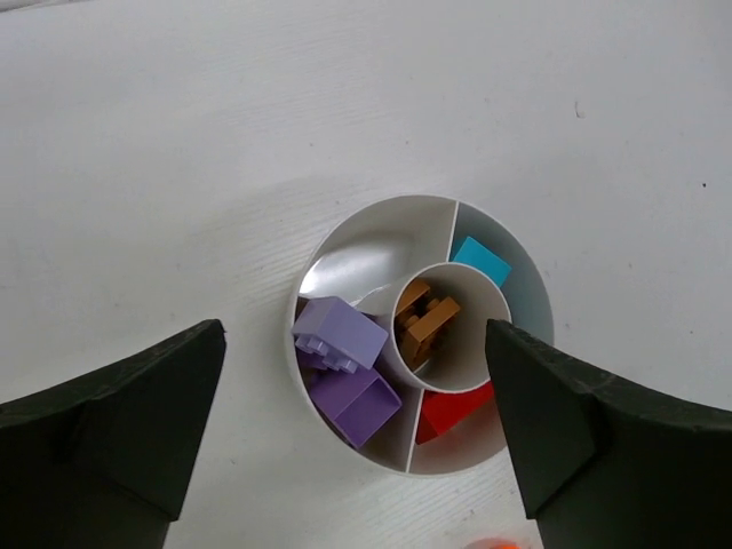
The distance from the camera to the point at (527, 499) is 11 centimetres.
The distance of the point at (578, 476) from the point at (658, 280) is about 38 centimetres.
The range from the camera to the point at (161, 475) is 11 centimetres.
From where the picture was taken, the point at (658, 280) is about 40 centimetres away.
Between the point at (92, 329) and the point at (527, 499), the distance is 27 centimetres.
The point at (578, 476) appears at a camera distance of 8 centimetres.
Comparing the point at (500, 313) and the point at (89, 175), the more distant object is the point at (89, 175).
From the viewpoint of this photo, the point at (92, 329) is 28 centimetres away.
